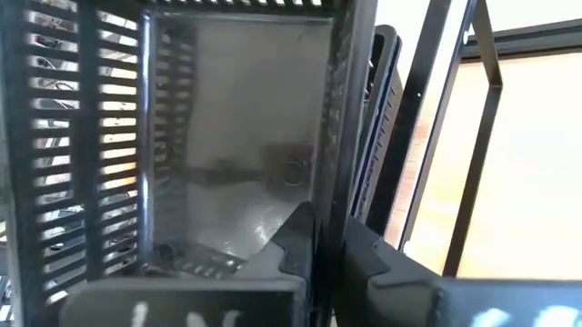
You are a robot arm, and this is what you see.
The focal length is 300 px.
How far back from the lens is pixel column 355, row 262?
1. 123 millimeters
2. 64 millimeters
2

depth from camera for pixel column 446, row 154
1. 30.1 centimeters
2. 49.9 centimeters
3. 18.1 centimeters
1

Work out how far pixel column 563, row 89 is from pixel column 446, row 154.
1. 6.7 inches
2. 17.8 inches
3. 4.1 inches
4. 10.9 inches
3

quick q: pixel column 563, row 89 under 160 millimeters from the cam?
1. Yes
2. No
2

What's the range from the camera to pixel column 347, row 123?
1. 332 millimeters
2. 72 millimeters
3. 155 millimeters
2

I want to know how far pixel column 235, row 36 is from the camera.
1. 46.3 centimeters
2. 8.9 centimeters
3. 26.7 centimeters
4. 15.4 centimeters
4

